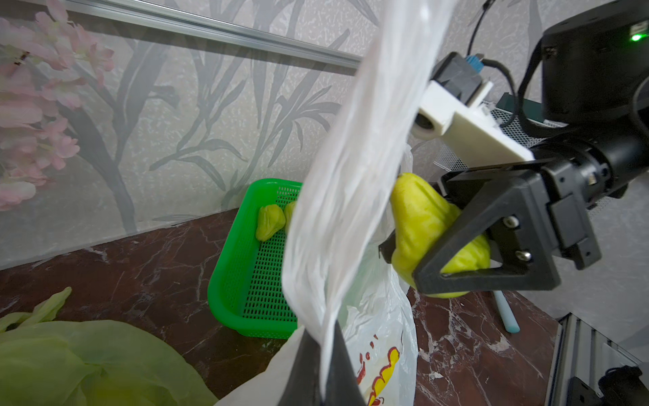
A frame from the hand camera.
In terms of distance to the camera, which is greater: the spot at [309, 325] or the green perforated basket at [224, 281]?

the green perforated basket at [224, 281]

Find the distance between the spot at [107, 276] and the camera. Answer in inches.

16 inches

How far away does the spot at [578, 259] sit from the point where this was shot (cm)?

14 centimetres

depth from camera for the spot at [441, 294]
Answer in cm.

15 centimetres

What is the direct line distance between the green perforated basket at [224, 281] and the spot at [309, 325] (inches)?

13 inches

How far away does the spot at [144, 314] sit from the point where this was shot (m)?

0.38 metres

